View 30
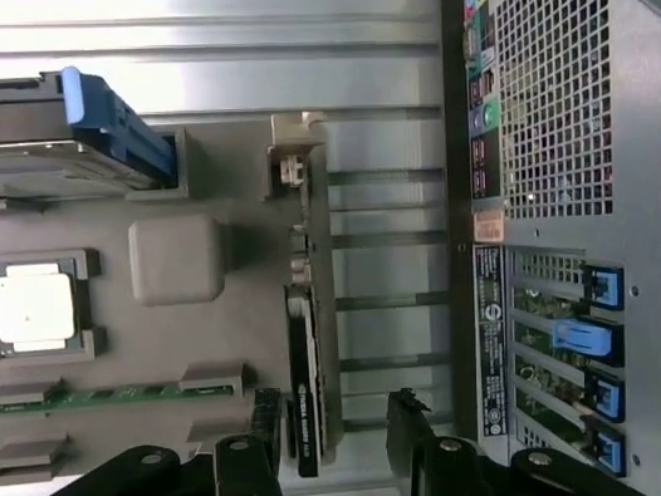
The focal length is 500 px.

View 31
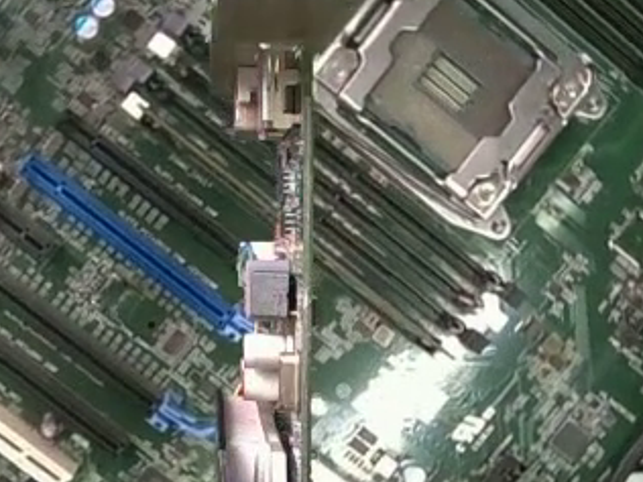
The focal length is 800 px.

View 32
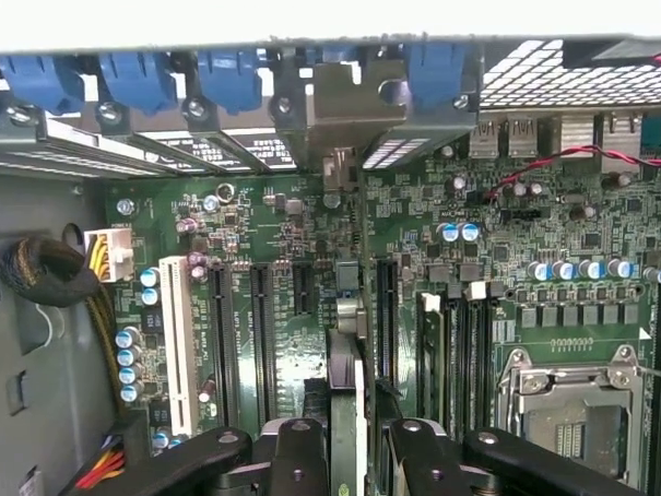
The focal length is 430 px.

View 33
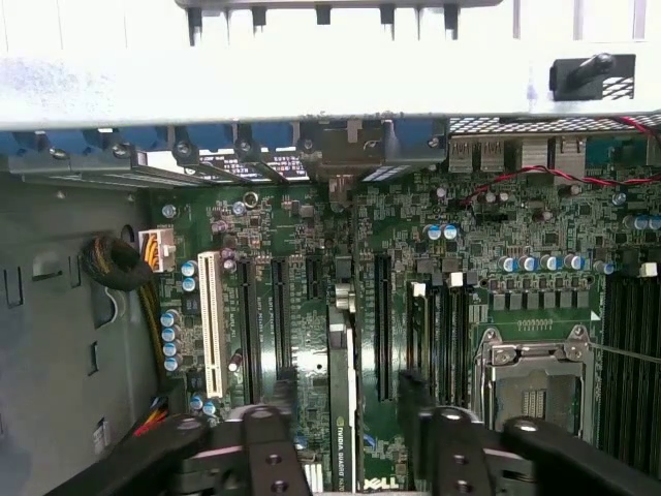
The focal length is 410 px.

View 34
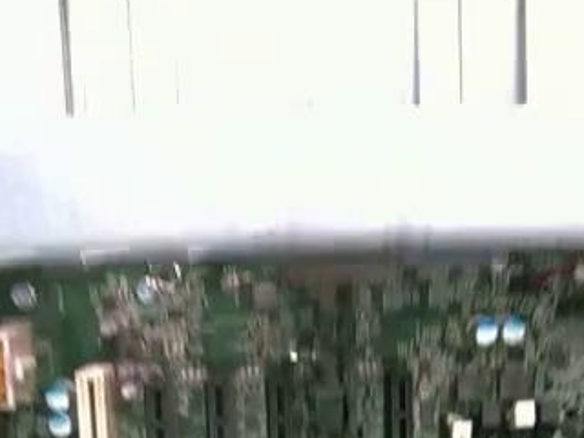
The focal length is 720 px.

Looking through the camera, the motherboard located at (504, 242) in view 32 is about 213 mm away.
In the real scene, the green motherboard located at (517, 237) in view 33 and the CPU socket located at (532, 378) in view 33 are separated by 89 mm, point to point.
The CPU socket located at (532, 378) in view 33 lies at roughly 252 mm from the camera.
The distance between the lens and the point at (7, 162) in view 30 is 159 mm.
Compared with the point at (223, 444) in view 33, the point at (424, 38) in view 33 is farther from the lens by 155 mm.
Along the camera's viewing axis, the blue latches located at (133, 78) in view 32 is 86 mm out.
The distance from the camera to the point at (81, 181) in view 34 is 95 mm.
